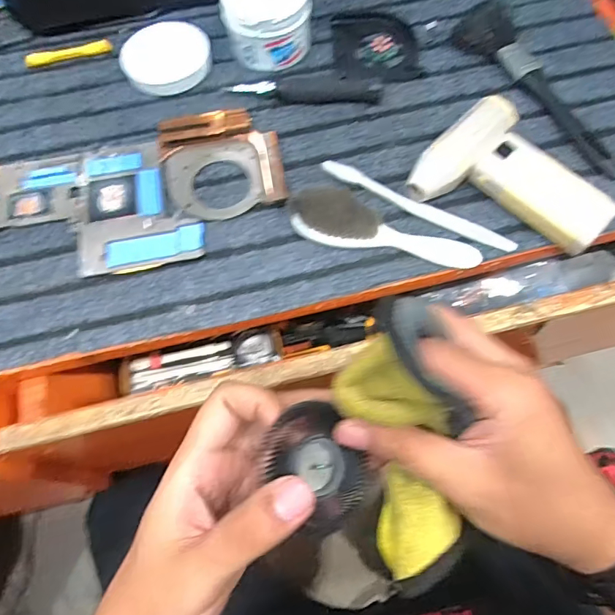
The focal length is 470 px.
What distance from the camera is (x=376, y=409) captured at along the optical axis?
0.681ft

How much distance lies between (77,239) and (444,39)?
385 mm

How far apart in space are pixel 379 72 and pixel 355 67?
0.023 metres

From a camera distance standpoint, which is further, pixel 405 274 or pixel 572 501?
pixel 405 274

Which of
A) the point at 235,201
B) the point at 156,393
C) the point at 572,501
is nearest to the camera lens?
the point at 572,501

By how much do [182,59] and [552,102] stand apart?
0.340 metres

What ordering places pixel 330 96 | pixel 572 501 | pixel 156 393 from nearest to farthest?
pixel 572 501 → pixel 156 393 → pixel 330 96

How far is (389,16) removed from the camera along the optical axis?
476mm

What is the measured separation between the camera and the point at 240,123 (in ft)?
1.352

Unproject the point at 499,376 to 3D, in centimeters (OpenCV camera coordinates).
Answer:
(8.4, 3.0, 20.5)

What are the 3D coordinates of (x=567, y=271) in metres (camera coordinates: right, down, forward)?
(0.249, -0.034, 0.447)

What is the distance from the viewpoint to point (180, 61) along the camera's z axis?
0.442m

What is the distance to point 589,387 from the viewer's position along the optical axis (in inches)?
47.97

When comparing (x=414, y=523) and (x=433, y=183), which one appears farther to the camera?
(x=433, y=183)

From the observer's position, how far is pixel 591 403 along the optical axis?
123.1cm

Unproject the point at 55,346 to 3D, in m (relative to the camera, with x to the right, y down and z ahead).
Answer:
(-0.185, 0.028, 0.344)

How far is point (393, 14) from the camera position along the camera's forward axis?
0.479 metres

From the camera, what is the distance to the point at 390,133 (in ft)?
1.358

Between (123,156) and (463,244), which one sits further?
(123,156)

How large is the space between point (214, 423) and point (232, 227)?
198 millimetres

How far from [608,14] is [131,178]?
492mm

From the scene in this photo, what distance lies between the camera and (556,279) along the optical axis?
0.417m

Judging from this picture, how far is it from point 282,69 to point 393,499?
386mm
